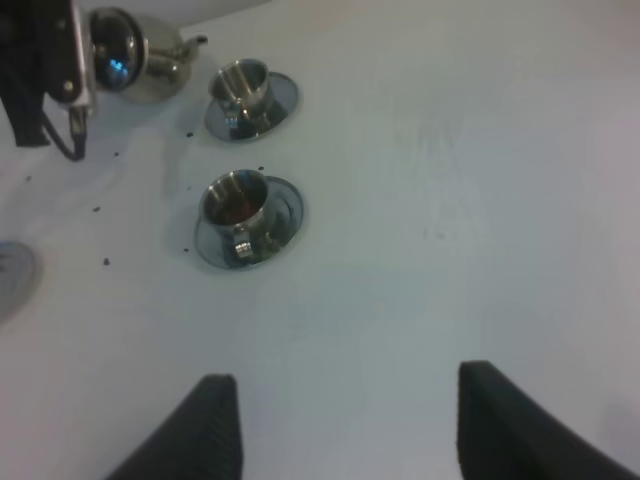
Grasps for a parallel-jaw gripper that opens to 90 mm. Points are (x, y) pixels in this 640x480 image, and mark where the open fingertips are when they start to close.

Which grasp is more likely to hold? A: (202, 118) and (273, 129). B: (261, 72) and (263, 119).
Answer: B

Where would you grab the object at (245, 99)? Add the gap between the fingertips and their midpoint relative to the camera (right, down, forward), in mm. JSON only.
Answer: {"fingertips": [[204, 103], [294, 82]], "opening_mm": 89, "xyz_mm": [-65, -142, 569]}

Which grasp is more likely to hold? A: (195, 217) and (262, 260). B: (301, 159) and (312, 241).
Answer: A

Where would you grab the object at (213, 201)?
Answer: [[195, 248], [283, 183]]

